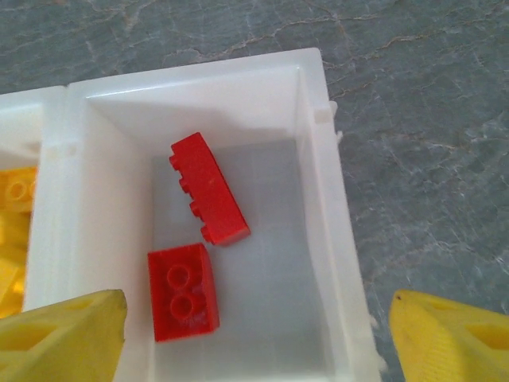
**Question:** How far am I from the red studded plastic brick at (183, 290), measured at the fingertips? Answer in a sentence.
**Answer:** The red studded plastic brick at (183, 290) is located 0.093 m from the end effector's fingertips.

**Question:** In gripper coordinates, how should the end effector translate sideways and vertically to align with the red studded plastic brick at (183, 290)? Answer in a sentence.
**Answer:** The in-plane displacement from the gripper axis to the red studded plastic brick at (183, 290) amounts to 0.042 m left and 0.055 m down.

